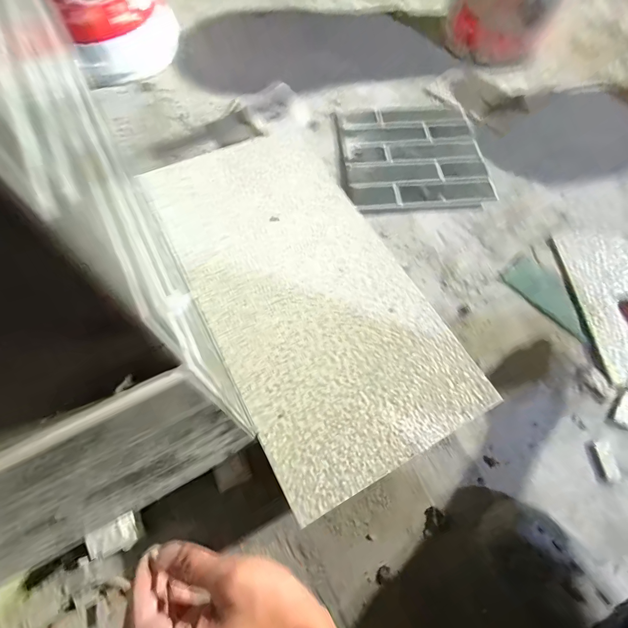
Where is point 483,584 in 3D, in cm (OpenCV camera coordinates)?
(21.0, 33.6, 44.4)

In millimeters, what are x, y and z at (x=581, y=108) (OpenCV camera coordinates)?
(617, -474, 826)

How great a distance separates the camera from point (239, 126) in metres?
0.81

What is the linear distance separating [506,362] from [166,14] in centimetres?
112.8

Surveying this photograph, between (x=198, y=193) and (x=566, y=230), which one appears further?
(x=566, y=230)

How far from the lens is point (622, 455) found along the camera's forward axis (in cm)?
52.7

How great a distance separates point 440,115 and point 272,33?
1.915 ft

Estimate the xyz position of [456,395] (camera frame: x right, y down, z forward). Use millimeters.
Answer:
(187, 107, 469)

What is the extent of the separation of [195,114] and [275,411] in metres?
0.74

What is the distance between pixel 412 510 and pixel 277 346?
293 millimetres

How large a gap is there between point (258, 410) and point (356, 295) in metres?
0.21

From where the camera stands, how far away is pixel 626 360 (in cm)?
57.9

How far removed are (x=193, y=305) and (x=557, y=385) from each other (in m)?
0.57

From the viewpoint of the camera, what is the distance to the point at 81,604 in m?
0.44

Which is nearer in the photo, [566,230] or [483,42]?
[566,230]

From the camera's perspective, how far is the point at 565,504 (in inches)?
19.74

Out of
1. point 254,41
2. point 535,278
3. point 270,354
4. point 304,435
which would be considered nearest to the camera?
point 304,435

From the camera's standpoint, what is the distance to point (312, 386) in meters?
0.46

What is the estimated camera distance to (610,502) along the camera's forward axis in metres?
0.51

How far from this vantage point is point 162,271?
52.6 cm

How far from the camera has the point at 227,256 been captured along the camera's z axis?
550mm

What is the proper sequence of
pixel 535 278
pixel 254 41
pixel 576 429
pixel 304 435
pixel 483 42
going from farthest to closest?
pixel 254 41, pixel 483 42, pixel 535 278, pixel 576 429, pixel 304 435

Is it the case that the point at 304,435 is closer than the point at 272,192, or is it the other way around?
the point at 304,435
